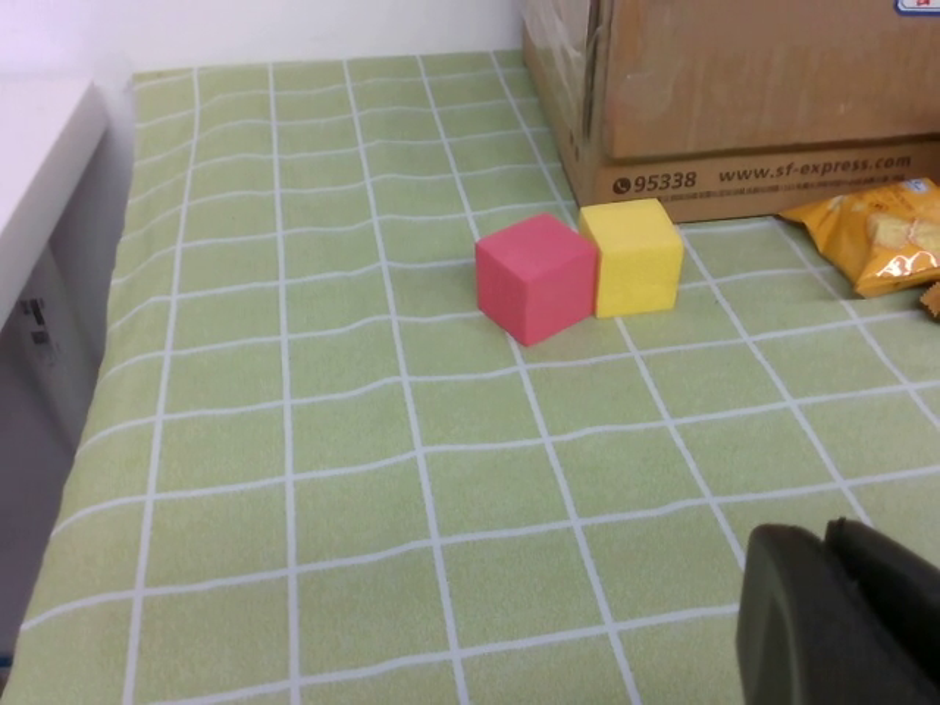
**Question:** If you sort the yellow block at (638, 241) and the orange cracker pack at (879, 234) by negative x ascending, which is at index 0, the orange cracker pack at (879, 234) or the yellow block at (638, 241)?
**Answer:** the orange cracker pack

**Question:** Looking from the camera, where would a wedge on the yellow block at (638, 241) stop it from drifting sideways into the orange cracker pack at (879, 234), left or right?
**Answer:** right

